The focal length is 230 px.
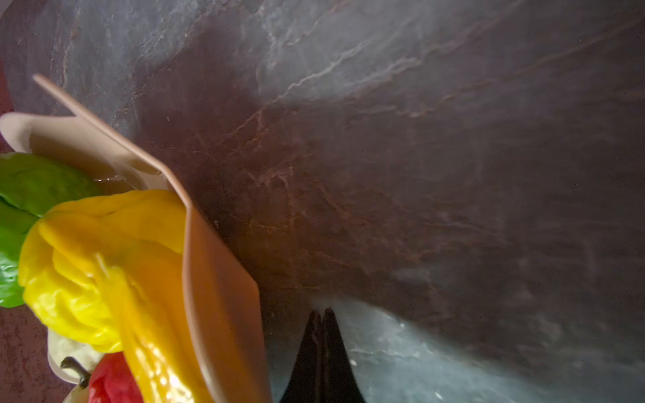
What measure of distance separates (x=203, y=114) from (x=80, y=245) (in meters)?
0.087

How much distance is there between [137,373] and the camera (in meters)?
0.081

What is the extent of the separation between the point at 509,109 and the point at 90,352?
0.222m

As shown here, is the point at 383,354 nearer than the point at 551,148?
No

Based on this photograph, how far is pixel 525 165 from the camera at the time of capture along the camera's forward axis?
0.069 m

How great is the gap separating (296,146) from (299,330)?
0.098 metres

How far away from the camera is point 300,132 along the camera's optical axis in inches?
4.25

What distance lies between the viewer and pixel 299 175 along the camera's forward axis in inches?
4.43

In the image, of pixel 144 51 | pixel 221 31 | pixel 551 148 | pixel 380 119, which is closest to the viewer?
pixel 551 148

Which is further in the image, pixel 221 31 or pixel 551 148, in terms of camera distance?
pixel 221 31

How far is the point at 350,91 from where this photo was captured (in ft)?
0.304

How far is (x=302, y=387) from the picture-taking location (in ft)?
0.196

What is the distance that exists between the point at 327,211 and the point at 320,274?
32 millimetres

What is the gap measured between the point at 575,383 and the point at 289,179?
124 millimetres

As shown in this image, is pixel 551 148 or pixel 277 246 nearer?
pixel 551 148

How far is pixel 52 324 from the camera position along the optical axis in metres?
0.101

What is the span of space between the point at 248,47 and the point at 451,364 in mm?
162

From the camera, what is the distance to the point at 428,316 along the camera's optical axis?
92 mm

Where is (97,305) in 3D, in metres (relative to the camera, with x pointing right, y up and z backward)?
(-0.096, -0.044, -0.098)

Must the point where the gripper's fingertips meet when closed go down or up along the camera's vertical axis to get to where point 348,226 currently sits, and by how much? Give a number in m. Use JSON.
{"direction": "up", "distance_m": 0.037}

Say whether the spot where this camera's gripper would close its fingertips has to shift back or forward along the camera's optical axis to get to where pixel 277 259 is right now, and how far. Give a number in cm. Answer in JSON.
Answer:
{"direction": "forward", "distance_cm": 3.6}

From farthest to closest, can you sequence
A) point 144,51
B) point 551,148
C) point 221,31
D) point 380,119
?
point 144,51 → point 221,31 → point 380,119 → point 551,148

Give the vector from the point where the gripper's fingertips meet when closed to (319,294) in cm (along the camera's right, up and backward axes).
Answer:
(0.1, 0.2, -2.5)

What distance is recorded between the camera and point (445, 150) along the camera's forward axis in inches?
3.12

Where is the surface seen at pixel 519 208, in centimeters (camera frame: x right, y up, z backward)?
(6.4, -0.4, -7.2)

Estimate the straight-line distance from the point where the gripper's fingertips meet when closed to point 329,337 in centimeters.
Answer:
1.9

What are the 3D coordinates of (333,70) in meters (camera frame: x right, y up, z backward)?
(0.006, 0.049, -0.095)
